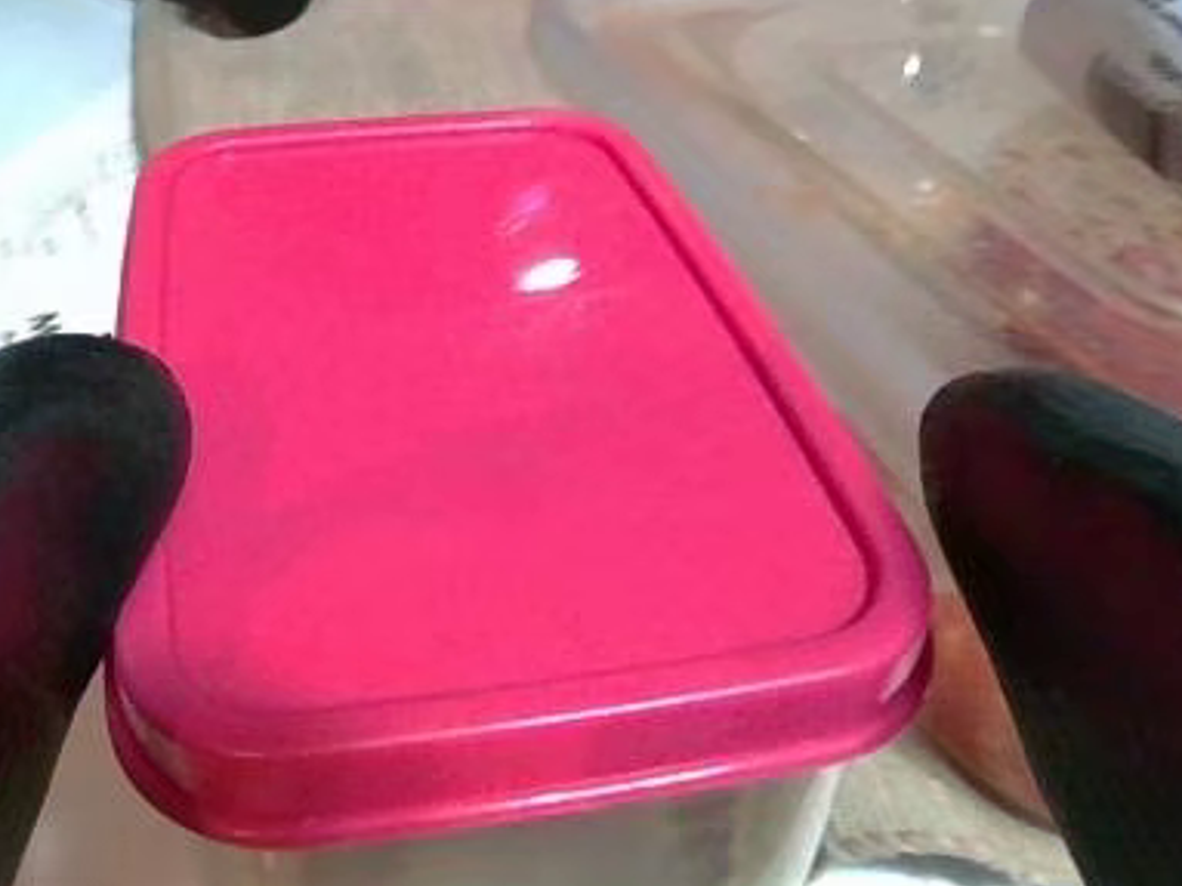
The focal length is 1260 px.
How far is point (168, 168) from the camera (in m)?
0.154
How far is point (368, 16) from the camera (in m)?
0.374
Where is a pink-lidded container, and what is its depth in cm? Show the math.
Pixel: (526, 615)
Opposite edges: (146, 568), (921, 568)
Size in pixels = 921 - 146 = 775 px
Physical size ~ 6.0 cm
Distance = focal length * physical size / size in pixels = 1260 * 6.0 / 775 = 9.8 cm
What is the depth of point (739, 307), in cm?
12.7
